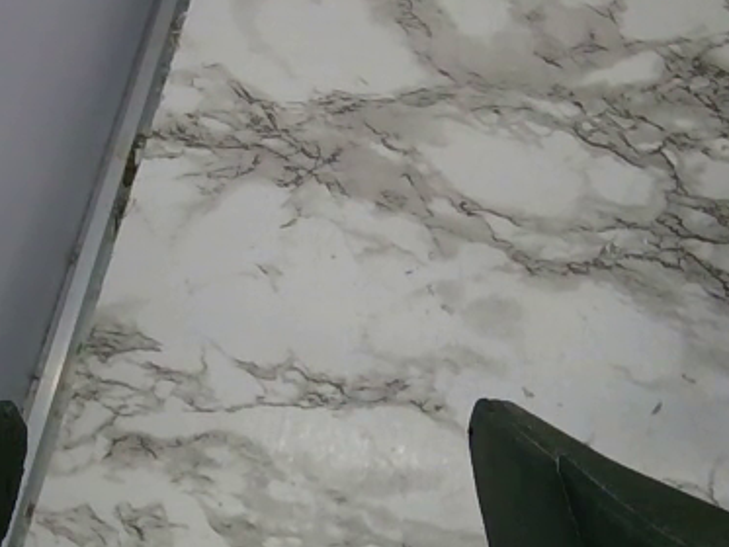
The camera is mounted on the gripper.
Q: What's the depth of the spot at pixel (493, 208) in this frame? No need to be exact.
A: About 0.39 m.
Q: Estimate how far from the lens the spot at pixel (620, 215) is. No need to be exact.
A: Looks like 0.38 m.
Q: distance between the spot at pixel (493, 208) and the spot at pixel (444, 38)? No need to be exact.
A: The distance is about 0.10 m.
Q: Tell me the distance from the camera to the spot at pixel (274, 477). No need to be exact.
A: 0.35 m, roughly.
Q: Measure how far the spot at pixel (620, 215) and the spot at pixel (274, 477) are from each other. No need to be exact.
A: My estimate is 0.21 m.
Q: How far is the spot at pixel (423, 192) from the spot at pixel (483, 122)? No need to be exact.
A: Estimated: 0.05 m.
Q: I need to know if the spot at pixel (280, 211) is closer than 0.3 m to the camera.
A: no
